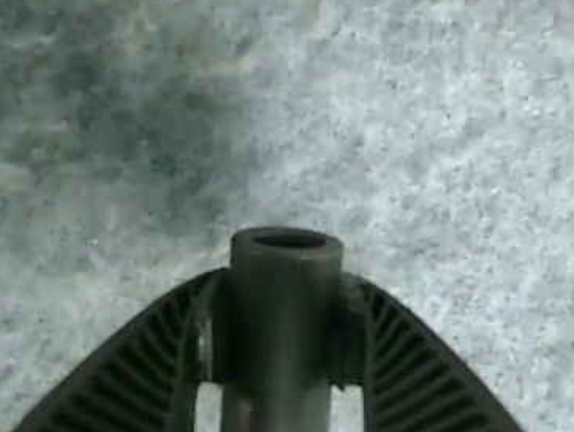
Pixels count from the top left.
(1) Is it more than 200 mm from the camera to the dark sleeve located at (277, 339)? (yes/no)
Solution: no
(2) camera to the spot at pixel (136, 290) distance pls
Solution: The depth is 172 mm.
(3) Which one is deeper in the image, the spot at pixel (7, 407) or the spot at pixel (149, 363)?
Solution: That would be the spot at pixel (7, 407).
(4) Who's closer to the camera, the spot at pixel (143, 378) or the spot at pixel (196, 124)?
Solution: Pretty sure it's the spot at pixel (143, 378).
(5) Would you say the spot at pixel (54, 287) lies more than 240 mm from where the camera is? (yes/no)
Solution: no
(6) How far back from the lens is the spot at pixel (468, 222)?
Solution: About 170 mm.
